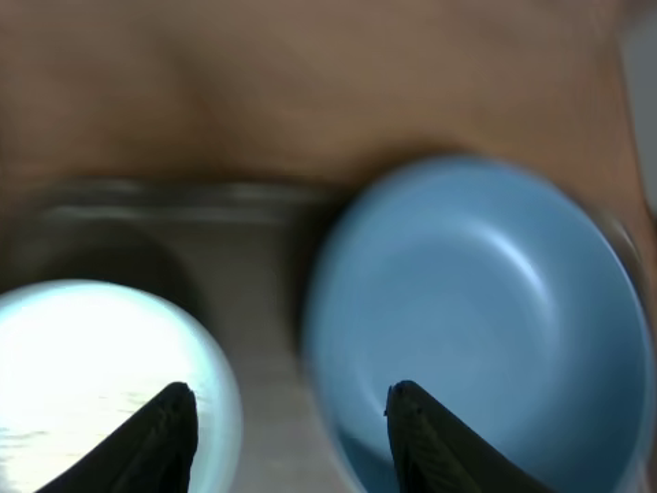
**Question:** Length of the straight line joining the spot at [84, 385] and the spot at [320, 443]? Measure in inches. Number only.
**Answer:** 5.0

**Question:** Length of the straight line joining the spot at [493, 291] and the spot at [594, 304]? Measure in inches. Number only.
**Answer:** 2.2

**Question:** Length of the straight line joining the spot at [179, 471] and the spot at [249, 39]? Measure in inches. Number only.
**Answer:** 10.2

**Question:** For this image, determine the depth of the spot at [594, 304]. Measure in inches. Number only.
**Answer:** 10.8

